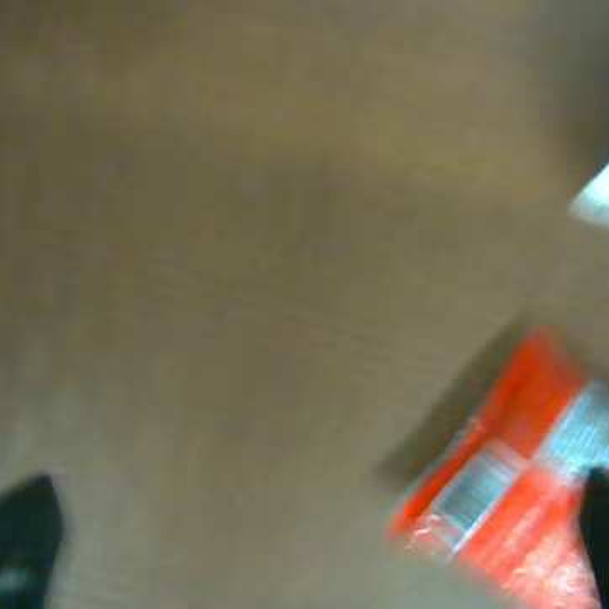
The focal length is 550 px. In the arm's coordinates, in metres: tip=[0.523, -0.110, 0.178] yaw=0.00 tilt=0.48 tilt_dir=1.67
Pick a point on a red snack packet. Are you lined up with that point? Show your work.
Red snack packet: at (486, 516)
Spot straight below the gripper: (342, 379)
Error right in the image ≈ 0.073 m
Error up in the image ≈ -0.068 m
Image right, in the arm's axes = (cos(yaw), sin(yaw)) = (cos(0.00), sin(0.00)) = (1.000, 0.000)
Image up, in the arm's axes = (-sin(yaw), cos(yaw)) = (0.000, 1.000)
Move = error right · image right + error up · image up = 0.073 · (1.000, 0.000) + (-0.068) · (0.000, 1.000) = (0.073, -0.068) m
Goal = tip + move = (0.523, -0.110) + (0.073, -0.068) = (0.596, -0.178) m
Distance to move = √(0.073² + (-0.068)²) = 0.100 m
Lined up (within 0.02 m)? 0.100 ≥ 0.02, so no
